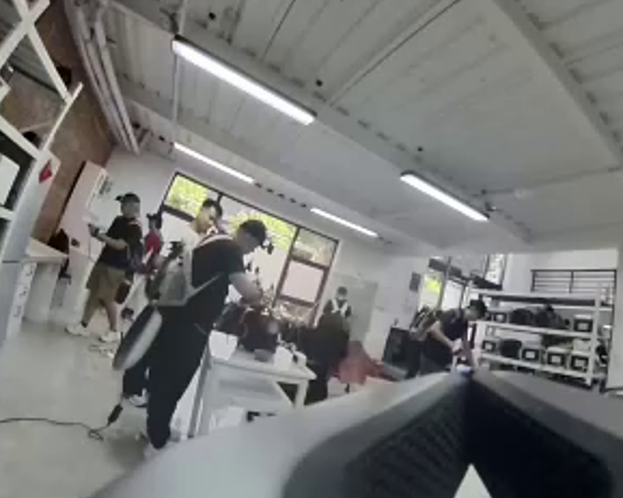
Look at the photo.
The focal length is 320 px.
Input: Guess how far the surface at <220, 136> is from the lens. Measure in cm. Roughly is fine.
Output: 456 cm
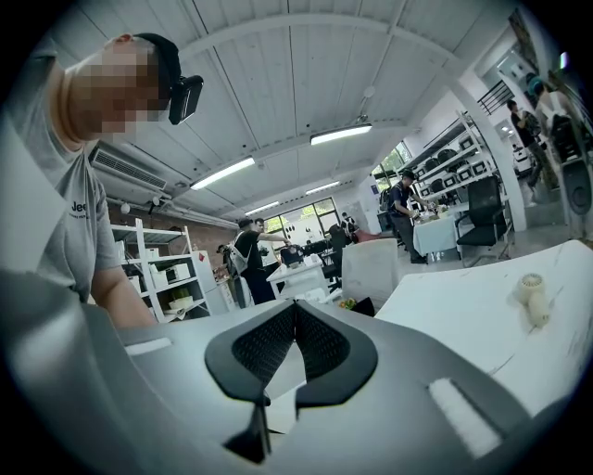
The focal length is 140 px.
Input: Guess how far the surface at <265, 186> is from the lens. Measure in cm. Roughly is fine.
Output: 404 cm
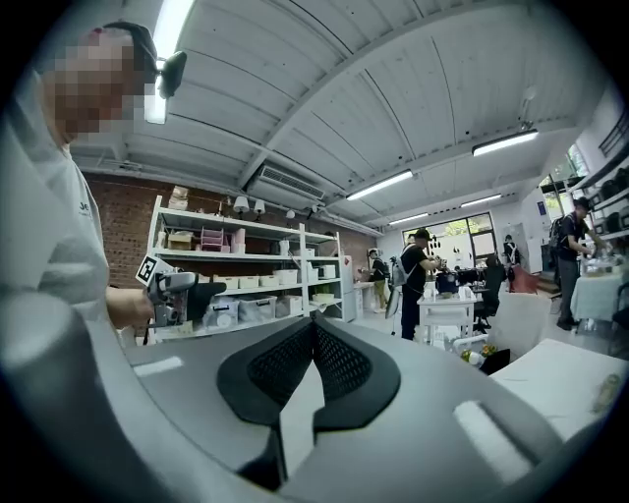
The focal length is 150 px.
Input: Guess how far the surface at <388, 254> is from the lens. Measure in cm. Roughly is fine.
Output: 580 cm
